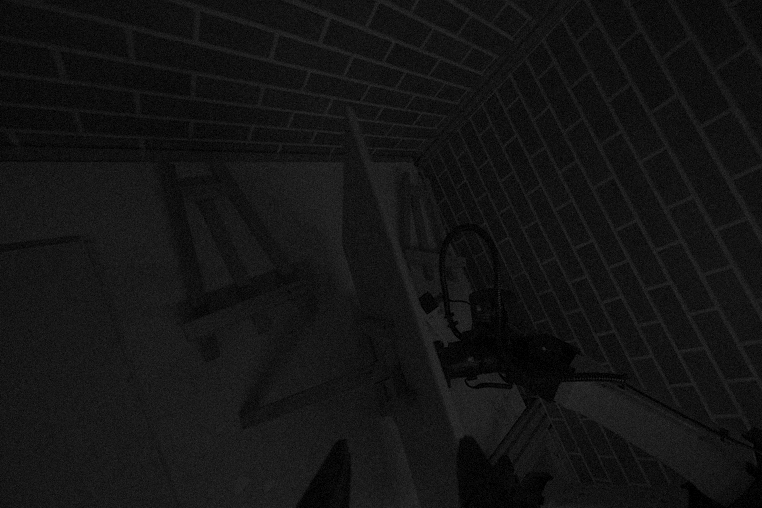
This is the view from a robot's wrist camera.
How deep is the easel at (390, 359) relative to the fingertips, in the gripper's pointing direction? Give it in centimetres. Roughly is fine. 20
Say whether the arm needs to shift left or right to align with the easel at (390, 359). left
